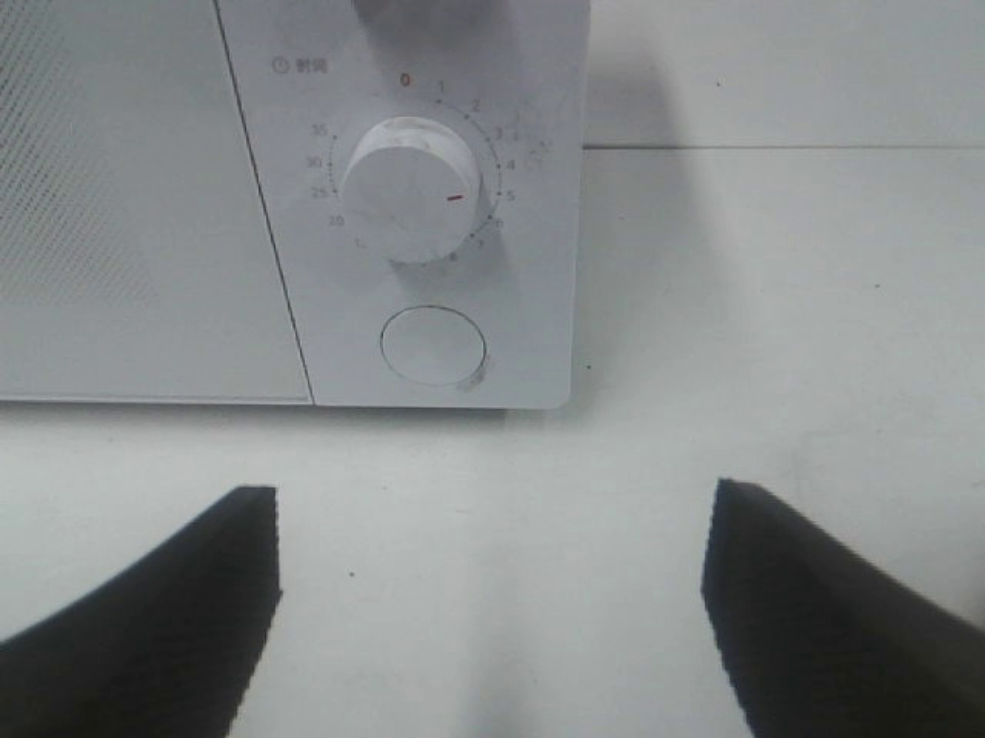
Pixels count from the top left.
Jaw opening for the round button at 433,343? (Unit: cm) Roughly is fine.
~3 cm.
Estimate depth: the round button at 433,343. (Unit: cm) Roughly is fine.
~26 cm.
